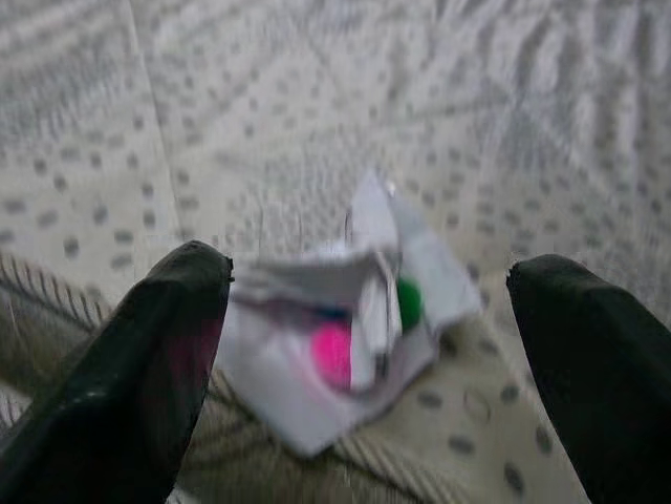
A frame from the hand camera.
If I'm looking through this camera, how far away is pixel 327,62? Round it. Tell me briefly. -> The depth is 0.25 m.
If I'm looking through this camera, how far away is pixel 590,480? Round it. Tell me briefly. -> The depth is 0.07 m.
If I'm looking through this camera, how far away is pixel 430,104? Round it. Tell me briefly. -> The depth is 0.23 m.
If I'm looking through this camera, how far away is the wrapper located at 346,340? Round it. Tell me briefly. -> The depth is 0.13 m.
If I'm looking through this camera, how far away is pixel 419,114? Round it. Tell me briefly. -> The depth is 0.23 m.
